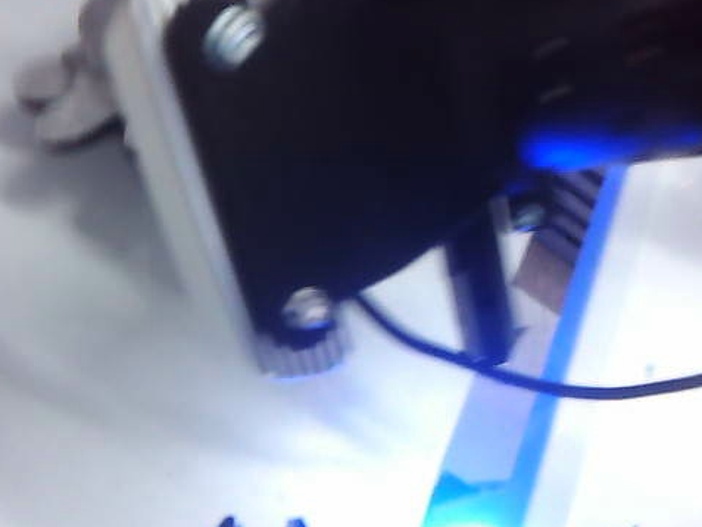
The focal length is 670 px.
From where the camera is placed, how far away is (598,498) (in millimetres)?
289

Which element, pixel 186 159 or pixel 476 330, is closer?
pixel 186 159

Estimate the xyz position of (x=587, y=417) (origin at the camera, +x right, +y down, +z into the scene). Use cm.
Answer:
(10.5, 6.9, 30.3)

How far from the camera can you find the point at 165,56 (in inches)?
3.70

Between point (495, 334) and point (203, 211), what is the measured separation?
0.125 m

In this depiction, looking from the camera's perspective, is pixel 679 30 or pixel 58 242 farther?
pixel 58 242

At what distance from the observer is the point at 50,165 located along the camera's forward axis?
0.811 ft

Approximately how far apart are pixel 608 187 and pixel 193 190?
0.307m

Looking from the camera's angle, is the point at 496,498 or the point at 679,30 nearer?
the point at 679,30

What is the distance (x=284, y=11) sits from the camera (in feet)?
0.340

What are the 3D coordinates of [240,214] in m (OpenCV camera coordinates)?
(-0.017, -0.008, 0.105)

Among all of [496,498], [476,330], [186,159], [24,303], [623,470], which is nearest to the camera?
[186,159]

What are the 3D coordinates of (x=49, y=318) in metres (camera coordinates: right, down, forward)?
(-0.105, 0.019, 0.229)

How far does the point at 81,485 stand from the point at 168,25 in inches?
6.85

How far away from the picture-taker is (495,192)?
0.162m

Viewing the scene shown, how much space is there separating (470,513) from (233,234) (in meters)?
0.202

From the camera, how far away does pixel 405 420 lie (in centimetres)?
26.9

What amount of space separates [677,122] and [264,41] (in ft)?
0.290

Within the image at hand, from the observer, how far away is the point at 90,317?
0.771ft

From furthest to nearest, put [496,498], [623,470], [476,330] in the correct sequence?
[623,470] → [496,498] → [476,330]

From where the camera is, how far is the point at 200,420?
0.781 ft

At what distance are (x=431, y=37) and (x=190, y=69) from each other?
2.65 inches

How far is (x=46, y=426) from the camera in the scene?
21.8cm
